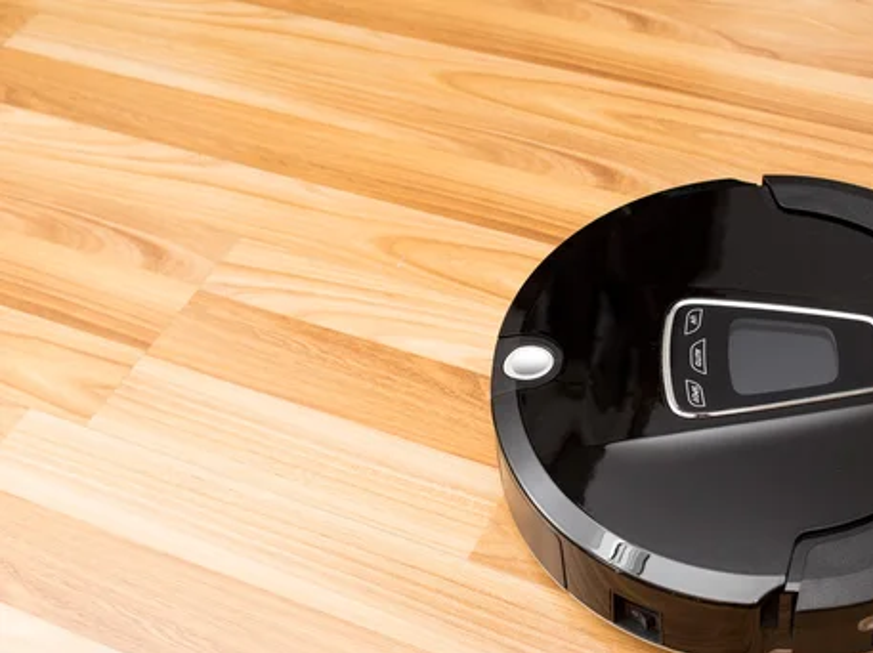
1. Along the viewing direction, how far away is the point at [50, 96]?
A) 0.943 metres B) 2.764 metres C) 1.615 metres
C
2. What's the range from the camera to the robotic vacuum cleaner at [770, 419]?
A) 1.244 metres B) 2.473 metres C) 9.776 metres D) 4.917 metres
A
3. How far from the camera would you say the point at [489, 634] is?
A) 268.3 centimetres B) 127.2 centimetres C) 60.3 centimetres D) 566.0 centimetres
B
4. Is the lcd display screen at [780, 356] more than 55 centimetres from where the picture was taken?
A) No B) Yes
B
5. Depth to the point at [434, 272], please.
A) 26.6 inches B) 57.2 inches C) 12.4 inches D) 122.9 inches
B
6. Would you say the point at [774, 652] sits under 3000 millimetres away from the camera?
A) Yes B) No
A
